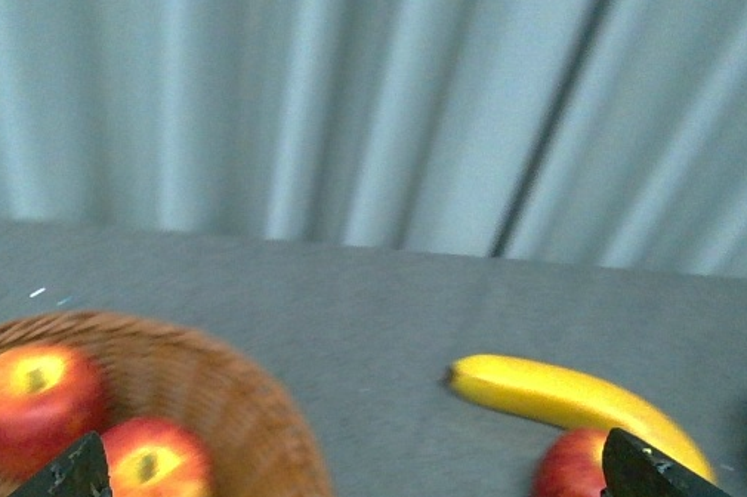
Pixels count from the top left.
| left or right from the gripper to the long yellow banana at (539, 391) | Right |
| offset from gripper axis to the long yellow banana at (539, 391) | Right 6.7 in, down 7.5 in |
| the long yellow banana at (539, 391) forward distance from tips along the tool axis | 10.3 in |
